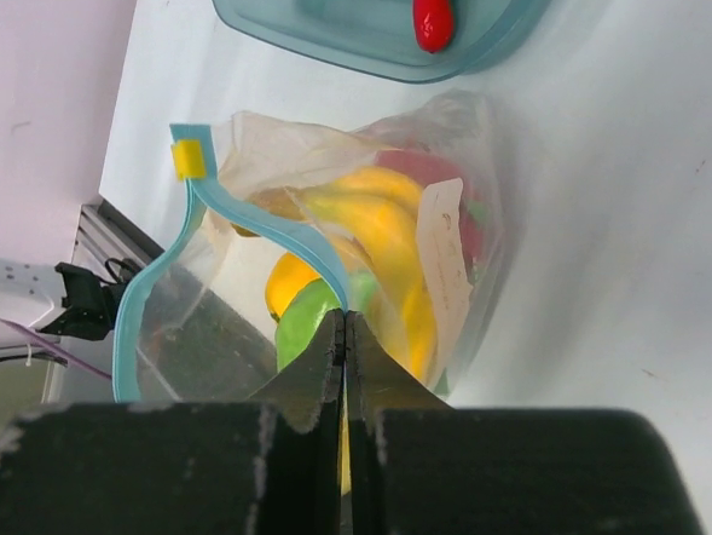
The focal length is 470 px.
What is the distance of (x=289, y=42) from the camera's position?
48.9cm

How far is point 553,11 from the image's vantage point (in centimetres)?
33.2

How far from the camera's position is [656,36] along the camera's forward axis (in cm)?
29.4

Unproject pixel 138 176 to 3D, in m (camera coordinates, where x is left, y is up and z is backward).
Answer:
(0.339, 0.142, -0.728)

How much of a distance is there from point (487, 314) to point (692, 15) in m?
0.23

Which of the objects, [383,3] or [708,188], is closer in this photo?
[708,188]

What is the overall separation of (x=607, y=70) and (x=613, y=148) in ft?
0.17

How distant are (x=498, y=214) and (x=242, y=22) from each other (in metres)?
0.34

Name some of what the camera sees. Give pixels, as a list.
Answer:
- yellow-orange citrus (282, 280)
- yellow banana (381, 226)
- blue zipper (259, 220)

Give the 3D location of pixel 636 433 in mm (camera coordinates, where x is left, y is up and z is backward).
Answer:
(-20, -12, -34)

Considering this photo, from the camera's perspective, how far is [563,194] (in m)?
0.33

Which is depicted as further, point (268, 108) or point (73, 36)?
point (73, 36)

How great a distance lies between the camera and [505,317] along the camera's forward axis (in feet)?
1.16

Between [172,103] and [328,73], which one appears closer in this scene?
[328,73]

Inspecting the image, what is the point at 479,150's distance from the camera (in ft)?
1.20

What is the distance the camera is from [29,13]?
679mm

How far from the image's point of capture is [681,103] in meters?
0.28

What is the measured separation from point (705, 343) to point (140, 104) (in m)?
0.76
